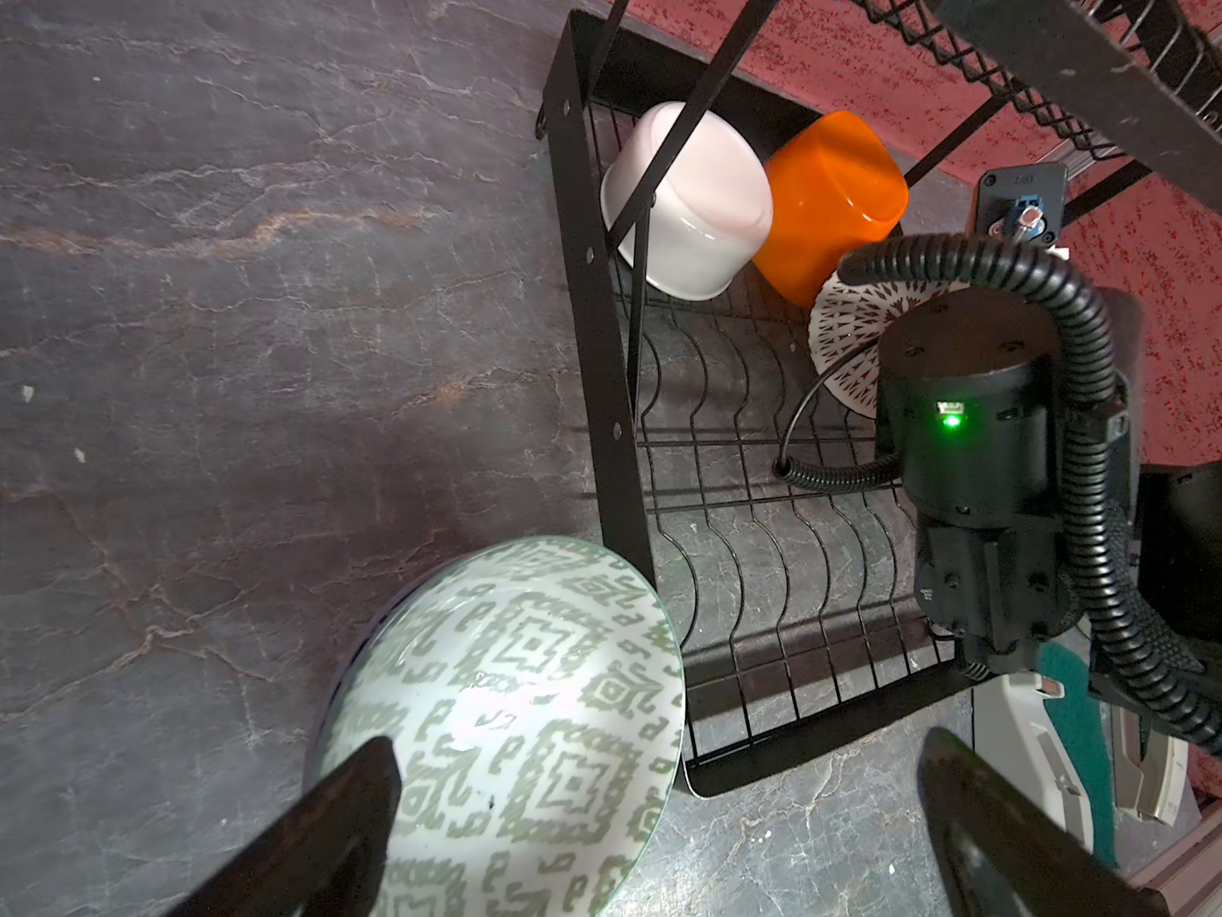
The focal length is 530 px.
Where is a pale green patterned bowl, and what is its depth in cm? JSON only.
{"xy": [517, 677], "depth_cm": 19.4}
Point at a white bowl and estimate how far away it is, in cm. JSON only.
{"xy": [713, 199], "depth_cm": 31.4}
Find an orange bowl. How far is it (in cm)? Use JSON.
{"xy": [838, 185], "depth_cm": 33.7}
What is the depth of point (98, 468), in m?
0.208
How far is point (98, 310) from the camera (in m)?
0.222
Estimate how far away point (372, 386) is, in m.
0.266
